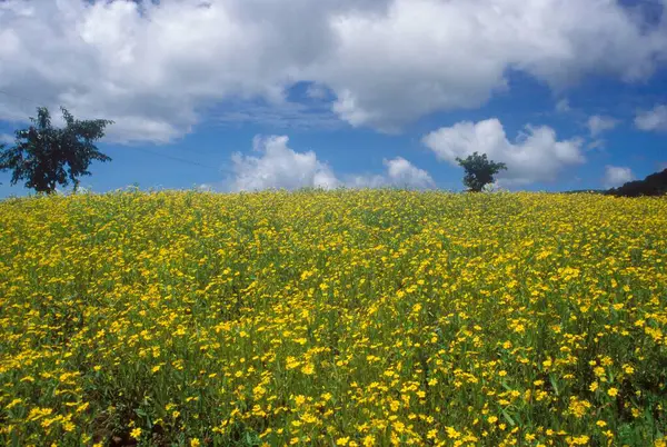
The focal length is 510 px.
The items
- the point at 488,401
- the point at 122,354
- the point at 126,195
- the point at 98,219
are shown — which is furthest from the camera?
the point at 126,195

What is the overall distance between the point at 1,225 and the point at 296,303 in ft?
37.2

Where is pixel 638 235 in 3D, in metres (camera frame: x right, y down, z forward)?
(7.34, 0.28, 12.16)

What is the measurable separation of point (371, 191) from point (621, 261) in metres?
13.1

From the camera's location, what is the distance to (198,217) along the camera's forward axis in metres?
15.6

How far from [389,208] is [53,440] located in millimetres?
12629

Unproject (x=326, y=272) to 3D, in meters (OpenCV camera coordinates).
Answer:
(-0.15, 1.06, 10.83)

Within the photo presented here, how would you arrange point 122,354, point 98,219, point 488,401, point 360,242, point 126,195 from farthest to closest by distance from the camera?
point 126,195
point 98,219
point 360,242
point 122,354
point 488,401

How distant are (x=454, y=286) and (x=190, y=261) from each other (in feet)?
19.6

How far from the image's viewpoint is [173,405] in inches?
234

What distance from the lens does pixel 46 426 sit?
5.68 metres

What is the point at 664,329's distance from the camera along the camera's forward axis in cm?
644

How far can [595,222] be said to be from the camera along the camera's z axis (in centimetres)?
1348

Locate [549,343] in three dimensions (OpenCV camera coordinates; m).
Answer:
(2.87, 1.58, 6.70)

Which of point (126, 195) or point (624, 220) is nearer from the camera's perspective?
point (624, 220)

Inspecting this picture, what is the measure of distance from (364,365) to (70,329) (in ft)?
17.9

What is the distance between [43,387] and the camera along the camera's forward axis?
21.1ft

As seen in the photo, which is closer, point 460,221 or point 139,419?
point 139,419

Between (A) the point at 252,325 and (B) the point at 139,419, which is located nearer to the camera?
(B) the point at 139,419

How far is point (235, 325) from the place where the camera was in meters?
8.11

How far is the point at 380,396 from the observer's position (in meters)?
6.05

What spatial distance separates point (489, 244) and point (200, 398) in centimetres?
743

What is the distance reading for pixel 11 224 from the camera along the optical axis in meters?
15.3
